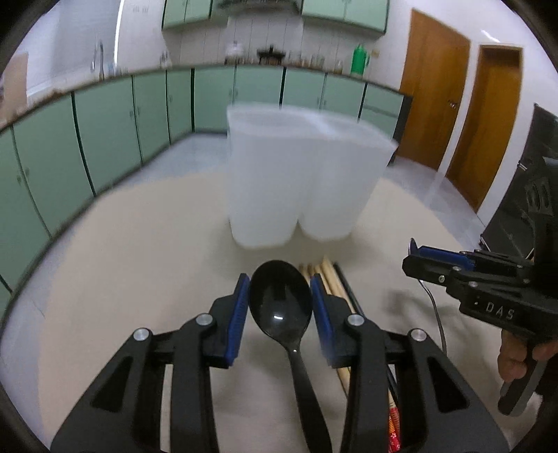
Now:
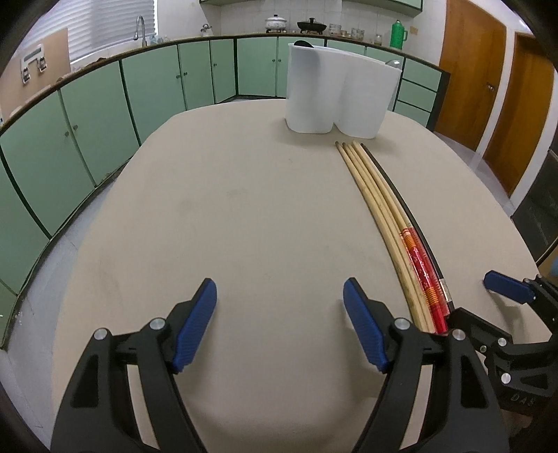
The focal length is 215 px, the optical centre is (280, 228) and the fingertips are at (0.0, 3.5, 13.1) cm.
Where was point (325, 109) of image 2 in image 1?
[284, 212]
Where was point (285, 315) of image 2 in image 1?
out of view
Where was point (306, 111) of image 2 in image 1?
[258, 218]
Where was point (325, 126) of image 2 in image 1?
[285, 232]
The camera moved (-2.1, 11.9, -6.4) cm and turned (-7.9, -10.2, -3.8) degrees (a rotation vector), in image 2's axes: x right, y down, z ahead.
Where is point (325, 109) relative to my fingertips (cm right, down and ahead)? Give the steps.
Same point in image 1: (284, 212)
Lens distortion: too large to triangulate
Depth ≈ 24.9 cm
Right of the camera ≈ 5.9 cm
Down from the camera ≈ -15.7 cm
Offset = (right, down, depth) − fingertips = (5.9, -15.7, 24.9) − (0.0, 3.5, 13.1) = (5.9, -19.2, 11.8) cm
Would closing now pinch that exact spot? no
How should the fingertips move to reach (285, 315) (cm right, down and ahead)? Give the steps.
Same point in image 1: out of view, so can't triangulate
Depth ≈ 12.1 cm
Right of the camera ≈ 0.3 cm
Down from the camera ≈ 5.2 cm
Offset = (right, down, depth) − fingertips = (0.3, 5.2, 12.1) − (0.0, 3.5, 13.1) = (0.3, 1.7, -1.0) cm
Would closing now pinch that exact spot? maybe
